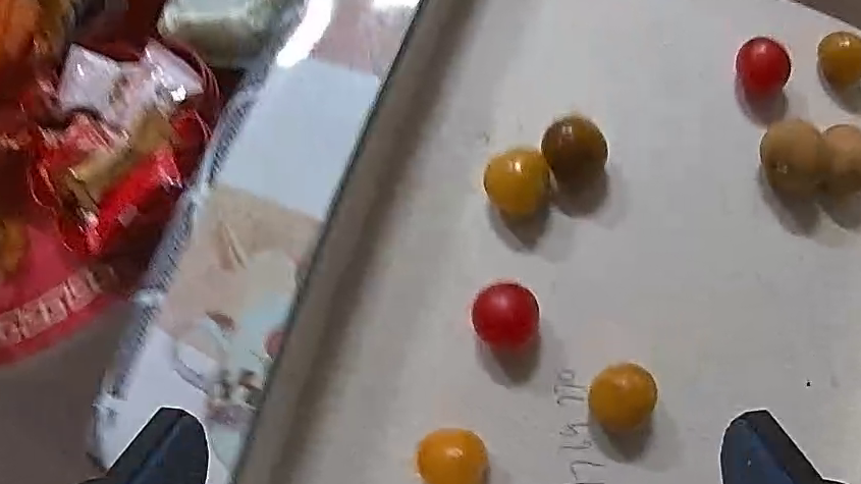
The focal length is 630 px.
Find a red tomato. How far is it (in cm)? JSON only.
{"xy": [505, 312], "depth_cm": 19.1}
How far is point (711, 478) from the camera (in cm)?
18.8
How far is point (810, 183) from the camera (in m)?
0.201
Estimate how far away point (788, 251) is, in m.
0.209
